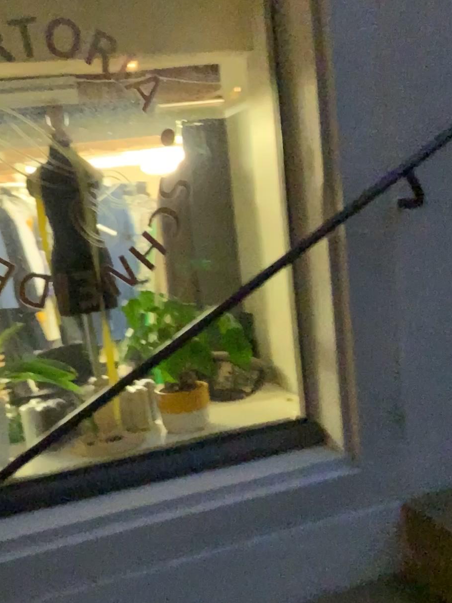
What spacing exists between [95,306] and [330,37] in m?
0.78

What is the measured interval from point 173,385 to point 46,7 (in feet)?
3.14

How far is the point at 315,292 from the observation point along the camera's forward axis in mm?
2132

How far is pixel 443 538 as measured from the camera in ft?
5.70

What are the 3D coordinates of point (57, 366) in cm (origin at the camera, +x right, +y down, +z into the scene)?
(-42, 16, 196)

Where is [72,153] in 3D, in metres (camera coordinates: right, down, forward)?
(-0.35, -0.34, 1.83)

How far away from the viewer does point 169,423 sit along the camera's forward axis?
2.03 meters

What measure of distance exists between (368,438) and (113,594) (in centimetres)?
67

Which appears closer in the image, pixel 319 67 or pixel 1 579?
pixel 1 579

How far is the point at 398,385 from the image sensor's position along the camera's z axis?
183 centimetres

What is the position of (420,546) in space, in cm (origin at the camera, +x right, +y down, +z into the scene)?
(45, 57, 182)

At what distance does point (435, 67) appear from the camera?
1.77 m

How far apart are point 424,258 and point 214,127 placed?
1130 millimetres

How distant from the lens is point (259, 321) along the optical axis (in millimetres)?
2334

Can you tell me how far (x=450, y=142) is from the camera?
180 cm

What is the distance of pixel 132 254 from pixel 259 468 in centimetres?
57

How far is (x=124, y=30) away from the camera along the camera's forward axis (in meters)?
2.01

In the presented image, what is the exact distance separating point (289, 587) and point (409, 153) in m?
1.01

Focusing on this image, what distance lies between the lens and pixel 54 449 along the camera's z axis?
1.92 meters
